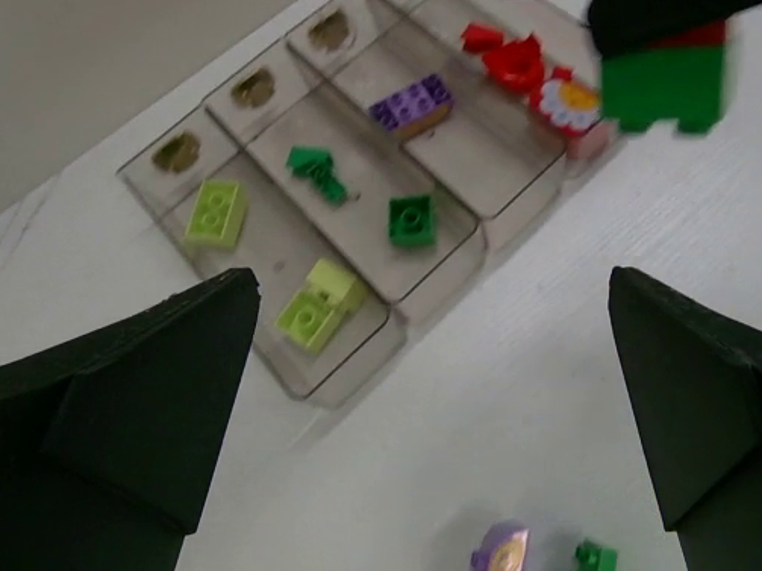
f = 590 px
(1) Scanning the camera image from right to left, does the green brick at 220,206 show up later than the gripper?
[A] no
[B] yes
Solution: B
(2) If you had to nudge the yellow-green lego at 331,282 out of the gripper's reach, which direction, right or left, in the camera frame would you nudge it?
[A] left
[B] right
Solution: A
